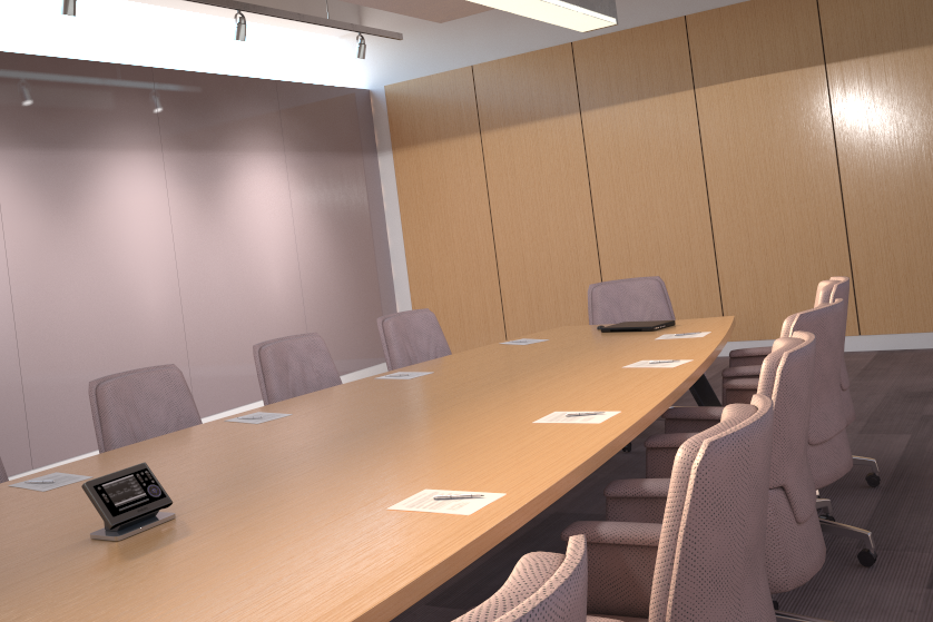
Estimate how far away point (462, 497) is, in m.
2.312
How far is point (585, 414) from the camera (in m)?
3.104
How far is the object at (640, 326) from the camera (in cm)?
524.0
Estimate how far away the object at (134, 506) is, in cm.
242.4
